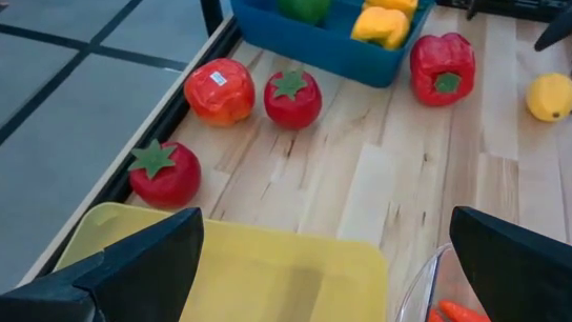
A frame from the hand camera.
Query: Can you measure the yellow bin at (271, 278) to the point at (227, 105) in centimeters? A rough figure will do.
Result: roughly 19 centimeters
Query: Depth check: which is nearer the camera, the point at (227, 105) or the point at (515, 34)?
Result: the point at (227, 105)
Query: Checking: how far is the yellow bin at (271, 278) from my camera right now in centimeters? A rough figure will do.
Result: roughly 32 centimeters
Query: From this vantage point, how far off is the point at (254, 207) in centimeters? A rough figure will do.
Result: roughly 36 centimeters
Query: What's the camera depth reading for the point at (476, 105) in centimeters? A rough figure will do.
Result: roughly 43 centimeters
